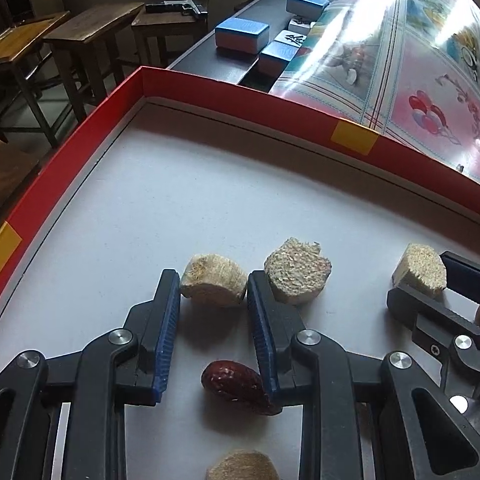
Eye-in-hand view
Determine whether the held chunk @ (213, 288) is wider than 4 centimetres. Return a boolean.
false

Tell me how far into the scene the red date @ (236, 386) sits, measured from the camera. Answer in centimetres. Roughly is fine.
9 centimetres

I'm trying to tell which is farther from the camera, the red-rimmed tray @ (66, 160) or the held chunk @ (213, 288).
the red-rimmed tray

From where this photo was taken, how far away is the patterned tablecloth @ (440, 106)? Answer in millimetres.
207 millimetres

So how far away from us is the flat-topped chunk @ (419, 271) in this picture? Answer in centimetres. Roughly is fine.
12 centimetres

